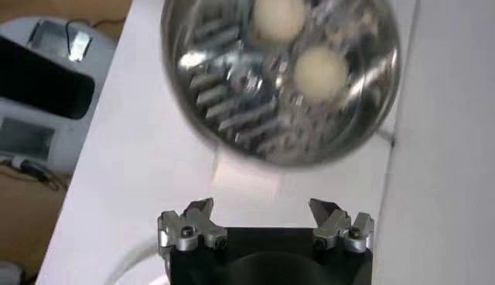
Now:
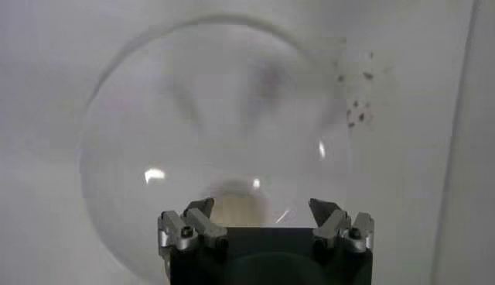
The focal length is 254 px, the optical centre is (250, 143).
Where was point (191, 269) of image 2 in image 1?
on the gripper
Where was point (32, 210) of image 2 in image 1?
out of view
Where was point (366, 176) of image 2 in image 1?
out of view
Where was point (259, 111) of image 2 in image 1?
out of view
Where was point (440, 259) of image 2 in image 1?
out of view
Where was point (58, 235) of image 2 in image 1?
out of view
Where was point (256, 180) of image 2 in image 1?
out of view
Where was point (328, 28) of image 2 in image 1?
hidden
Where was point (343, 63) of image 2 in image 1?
hidden
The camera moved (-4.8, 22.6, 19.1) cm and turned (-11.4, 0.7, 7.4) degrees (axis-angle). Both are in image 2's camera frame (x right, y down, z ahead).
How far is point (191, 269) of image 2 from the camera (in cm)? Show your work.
Same point in image 1: it moves with the camera, so can't triangulate
Depth by eye ≈ 12.7 cm
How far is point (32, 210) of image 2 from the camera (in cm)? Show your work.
Same point in image 1: out of view, so can't triangulate
Depth by eye ≈ 28.6 cm
